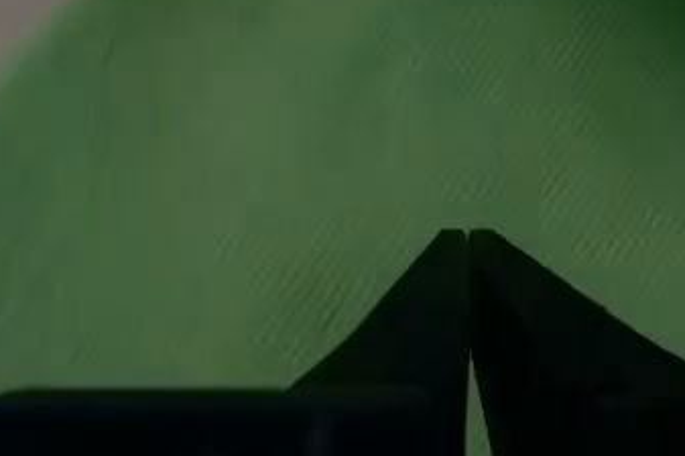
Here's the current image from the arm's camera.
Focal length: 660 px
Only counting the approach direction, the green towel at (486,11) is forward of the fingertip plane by 2in.
